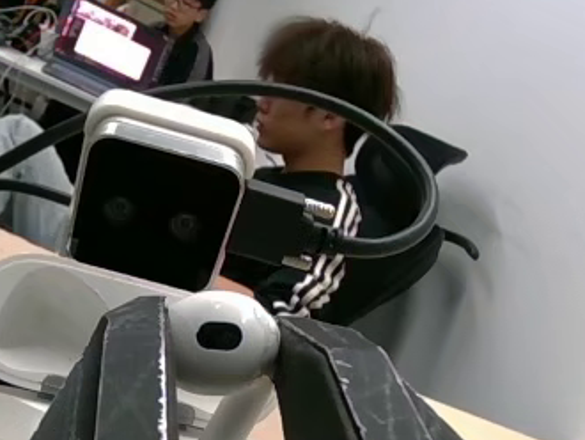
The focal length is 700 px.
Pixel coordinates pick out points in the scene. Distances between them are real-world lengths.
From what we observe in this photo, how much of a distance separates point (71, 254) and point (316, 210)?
0.233 feet

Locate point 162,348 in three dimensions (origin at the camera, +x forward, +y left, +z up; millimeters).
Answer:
(78, 15, -15)

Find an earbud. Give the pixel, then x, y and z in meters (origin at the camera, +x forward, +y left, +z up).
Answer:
(222, 348), at (0.096, 0.010, -0.018)

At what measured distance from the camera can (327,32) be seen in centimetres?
110.7

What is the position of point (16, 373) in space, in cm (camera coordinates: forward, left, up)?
(15.0, 6.2, -3.5)

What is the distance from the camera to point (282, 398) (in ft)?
0.310

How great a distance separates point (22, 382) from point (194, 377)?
7.2 centimetres

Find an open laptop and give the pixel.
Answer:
(114, 50)

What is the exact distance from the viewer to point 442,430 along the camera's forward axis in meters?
0.070

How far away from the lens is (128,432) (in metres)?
0.062

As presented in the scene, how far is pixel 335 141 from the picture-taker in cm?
113.5

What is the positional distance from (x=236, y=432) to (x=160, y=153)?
0.281 ft

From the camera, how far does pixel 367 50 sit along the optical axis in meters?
1.117

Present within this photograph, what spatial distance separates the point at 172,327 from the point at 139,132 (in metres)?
0.092

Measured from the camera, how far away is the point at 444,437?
69 mm

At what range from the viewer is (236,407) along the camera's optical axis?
4.28 inches
